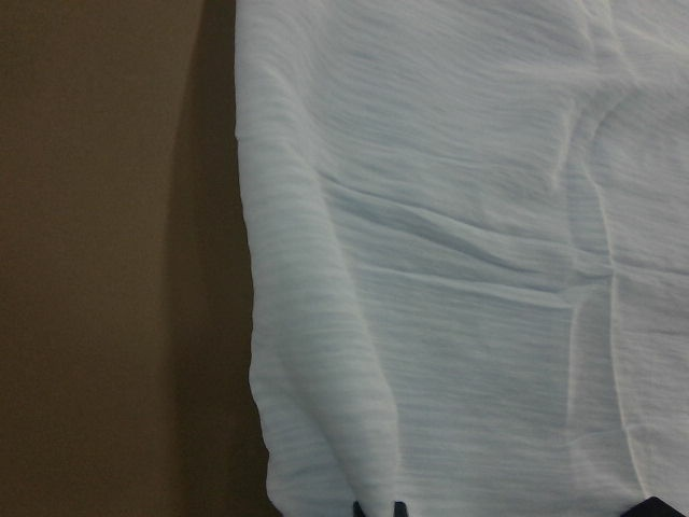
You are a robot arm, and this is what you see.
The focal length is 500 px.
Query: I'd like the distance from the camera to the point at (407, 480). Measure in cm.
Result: 19.9
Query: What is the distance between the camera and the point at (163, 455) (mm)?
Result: 172
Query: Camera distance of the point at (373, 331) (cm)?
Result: 20.4
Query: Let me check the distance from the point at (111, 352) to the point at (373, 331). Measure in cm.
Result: 9.7
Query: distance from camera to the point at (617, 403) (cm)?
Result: 24.0
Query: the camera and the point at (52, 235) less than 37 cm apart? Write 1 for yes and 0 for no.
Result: 1
